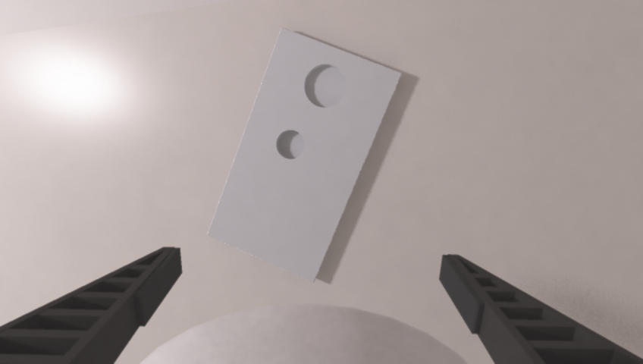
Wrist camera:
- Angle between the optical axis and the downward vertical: 10 deg
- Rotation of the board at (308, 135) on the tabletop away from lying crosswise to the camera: 68 deg
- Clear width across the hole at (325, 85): 2.8 cm
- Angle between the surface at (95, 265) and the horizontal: 0 deg
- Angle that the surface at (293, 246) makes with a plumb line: 90 deg
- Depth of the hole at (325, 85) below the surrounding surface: 0.5 cm
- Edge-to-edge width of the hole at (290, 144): 2.0 cm
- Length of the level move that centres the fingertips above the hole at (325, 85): 8.4 cm
